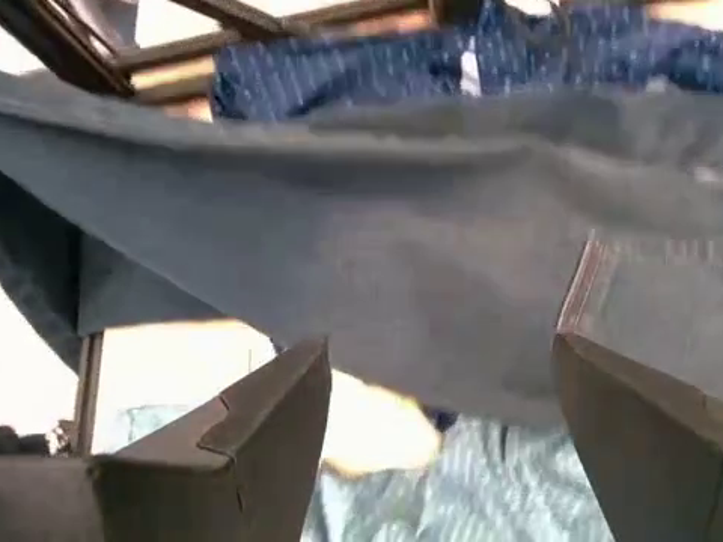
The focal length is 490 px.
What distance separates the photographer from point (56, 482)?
0.036 meters

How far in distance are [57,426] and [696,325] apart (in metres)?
0.500

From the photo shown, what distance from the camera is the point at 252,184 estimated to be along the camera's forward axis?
1.049 feet

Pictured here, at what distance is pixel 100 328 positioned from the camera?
0.442m

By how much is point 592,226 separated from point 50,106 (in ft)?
1.134

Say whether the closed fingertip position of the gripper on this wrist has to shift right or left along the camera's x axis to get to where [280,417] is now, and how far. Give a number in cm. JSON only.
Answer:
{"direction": "left", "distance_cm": 3.1}

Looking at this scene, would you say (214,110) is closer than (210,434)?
No

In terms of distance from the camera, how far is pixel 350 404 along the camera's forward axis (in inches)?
14.61

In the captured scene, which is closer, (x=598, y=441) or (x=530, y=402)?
(x=598, y=441)

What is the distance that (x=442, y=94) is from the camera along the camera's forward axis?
429 mm

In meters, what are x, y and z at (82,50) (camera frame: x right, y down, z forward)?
(-0.250, -0.199, 0.459)

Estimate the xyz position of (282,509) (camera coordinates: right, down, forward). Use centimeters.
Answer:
(-1.2, 3.6, 7.4)

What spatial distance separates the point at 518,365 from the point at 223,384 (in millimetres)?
233

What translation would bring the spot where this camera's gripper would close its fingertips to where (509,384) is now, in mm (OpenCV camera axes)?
(80, 58, 213)

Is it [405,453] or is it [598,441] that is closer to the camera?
[598,441]

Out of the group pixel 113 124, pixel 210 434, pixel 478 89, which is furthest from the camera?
pixel 478 89

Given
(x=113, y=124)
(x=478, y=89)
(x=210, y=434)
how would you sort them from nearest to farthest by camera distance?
(x=210, y=434), (x=113, y=124), (x=478, y=89)

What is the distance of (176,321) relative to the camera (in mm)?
428

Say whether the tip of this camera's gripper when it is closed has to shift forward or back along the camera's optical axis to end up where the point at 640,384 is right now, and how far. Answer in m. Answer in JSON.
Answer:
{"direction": "back", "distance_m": 0.033}

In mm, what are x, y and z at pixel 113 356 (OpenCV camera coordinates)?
(-210, 73, 434)

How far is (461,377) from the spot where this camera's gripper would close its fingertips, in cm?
22.9

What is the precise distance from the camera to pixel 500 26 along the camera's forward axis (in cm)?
43.6

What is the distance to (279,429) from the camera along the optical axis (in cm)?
7.1

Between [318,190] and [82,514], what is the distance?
30.1 cm

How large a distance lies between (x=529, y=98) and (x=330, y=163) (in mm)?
169

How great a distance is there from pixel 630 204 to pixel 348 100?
0.256 m

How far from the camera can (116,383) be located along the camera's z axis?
1.395ft
